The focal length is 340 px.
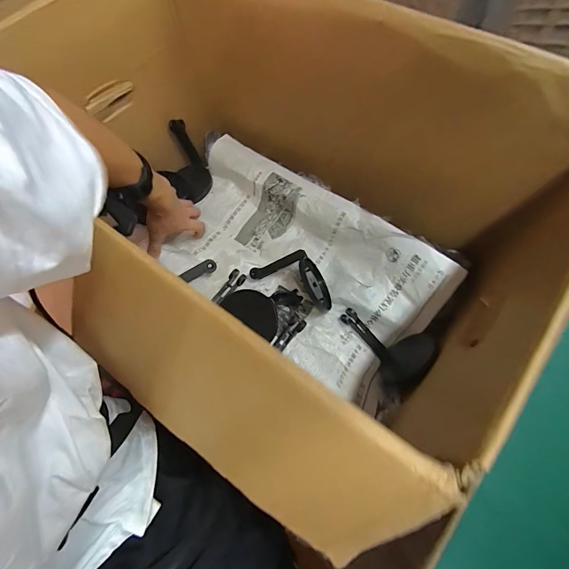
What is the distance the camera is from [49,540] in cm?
29.0

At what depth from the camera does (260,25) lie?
0.475 meters

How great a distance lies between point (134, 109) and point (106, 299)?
429 mm

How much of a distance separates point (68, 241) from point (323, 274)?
48.0 cm

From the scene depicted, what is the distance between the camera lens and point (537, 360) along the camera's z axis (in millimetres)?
202

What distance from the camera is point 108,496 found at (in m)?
0.347

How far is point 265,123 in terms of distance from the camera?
66.7cm

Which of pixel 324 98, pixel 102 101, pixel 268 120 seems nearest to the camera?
pixel 102 101

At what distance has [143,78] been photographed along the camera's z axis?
0.555 meters

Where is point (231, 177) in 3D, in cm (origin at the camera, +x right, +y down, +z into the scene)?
(-11.0, -22.0, 68.8)

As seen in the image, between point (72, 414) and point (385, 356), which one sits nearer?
point (72, 414)

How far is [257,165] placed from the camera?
652 mm

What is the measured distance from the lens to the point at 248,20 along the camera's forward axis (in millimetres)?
474

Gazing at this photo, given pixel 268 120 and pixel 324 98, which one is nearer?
pixel 324 98

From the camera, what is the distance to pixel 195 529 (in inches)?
15.28

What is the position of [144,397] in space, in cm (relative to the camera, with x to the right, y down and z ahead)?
(-14.6, 11.8, 35.0)

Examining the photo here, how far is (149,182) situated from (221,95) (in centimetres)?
30.0

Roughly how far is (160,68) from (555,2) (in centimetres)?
113.7

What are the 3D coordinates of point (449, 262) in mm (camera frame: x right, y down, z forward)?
(252, -34, 512)

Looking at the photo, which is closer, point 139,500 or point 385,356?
point 139,500

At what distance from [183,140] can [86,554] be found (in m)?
0.662

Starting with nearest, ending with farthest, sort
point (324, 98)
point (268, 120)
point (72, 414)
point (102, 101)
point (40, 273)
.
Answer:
point (40, 273) → point (72, 414) → point (102, 101) → point (324, 98) → point (268, 120)

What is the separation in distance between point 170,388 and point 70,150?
220 mm
